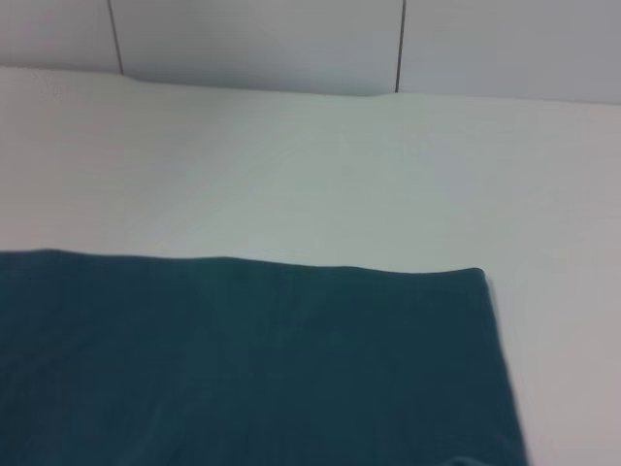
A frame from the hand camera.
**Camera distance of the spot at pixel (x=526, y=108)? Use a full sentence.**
The spot at pixel (x=526, y=108) appears at a camera distance of 76.8 centimetres.

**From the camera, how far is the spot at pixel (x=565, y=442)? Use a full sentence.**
Relative to the camera, the spot at pixel (x=565, y=442) sits at a depth of 35.2 centimetres.

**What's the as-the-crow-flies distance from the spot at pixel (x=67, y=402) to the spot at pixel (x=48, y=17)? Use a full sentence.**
The straight-line distance between the spot at pixel (x=67, y=402) and the spot at pixel (x=48, y=17) is 66.4 centimetres.

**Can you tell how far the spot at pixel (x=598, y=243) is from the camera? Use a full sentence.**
The estimated depth of the spot at pixel (x=598, y=243) from the camera is 52.3 centimetres.

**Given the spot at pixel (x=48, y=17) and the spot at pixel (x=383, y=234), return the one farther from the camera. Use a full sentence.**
In terms of distance to the camera, between the spot at pixel (x=48, y=17) and the spot at pixel (x=383, y=234) the larger belongs to the spot at pixel (x=48, y=17).

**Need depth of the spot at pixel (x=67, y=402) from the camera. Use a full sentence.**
The scene depth at the spot at pixel (x=67, y=402) is 37.2 centimetres.

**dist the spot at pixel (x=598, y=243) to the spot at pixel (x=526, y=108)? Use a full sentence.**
The Euclidean distance from the spot at pixel (x=598, y=243) to the spot at pixel (x=526, y=108) measures 30.1 centimetres.

